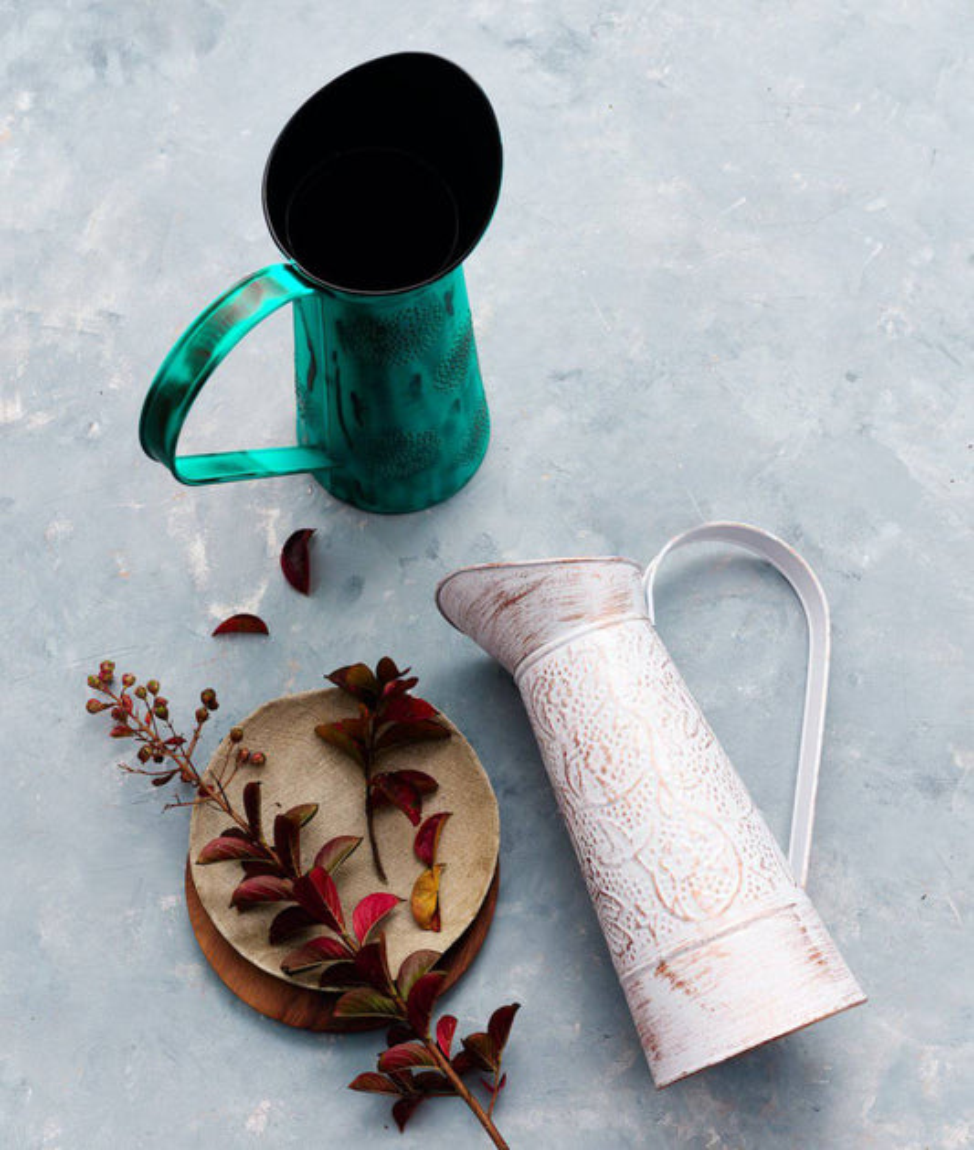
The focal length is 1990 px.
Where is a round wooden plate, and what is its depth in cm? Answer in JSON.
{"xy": [307, 999], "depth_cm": 95.4}
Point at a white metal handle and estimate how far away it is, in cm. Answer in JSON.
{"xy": [815, 655], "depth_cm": 101.1}
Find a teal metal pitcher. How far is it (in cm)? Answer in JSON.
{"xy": [362, 291], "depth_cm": 87.0}
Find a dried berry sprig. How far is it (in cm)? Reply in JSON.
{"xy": [320, 905], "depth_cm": 92.6}
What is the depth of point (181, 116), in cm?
110.7
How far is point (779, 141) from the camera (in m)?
1.098
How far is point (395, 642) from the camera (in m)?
1.026
